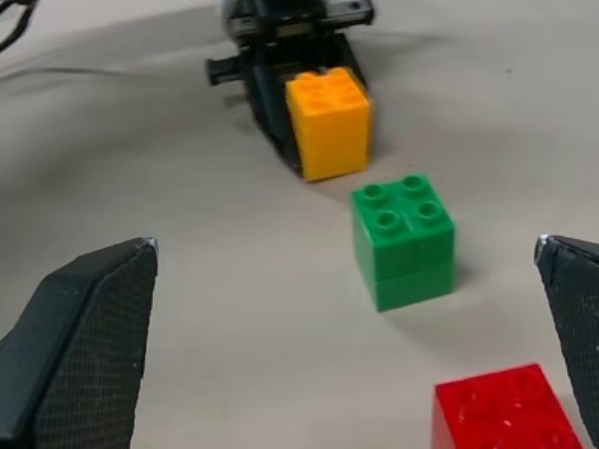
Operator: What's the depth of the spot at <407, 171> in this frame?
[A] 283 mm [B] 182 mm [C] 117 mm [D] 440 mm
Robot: A
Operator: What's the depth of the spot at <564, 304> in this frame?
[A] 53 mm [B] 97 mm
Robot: B
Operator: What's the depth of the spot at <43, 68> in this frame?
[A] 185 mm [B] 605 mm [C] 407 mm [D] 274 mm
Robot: C
